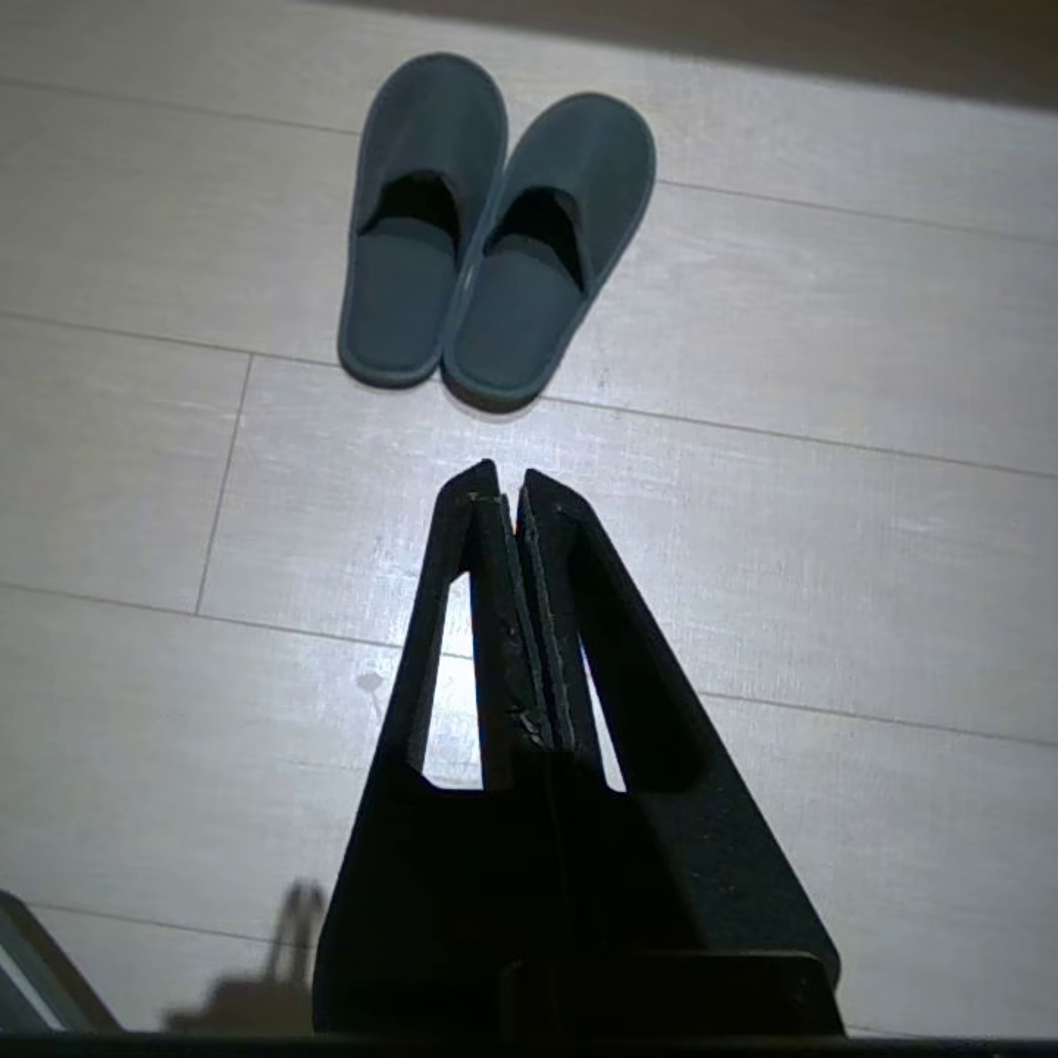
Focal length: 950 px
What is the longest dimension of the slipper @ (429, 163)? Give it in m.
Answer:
around 0.264 meters
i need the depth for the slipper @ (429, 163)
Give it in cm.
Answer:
around 66.5 centimeters
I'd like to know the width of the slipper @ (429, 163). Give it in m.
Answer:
around 0.093 meters
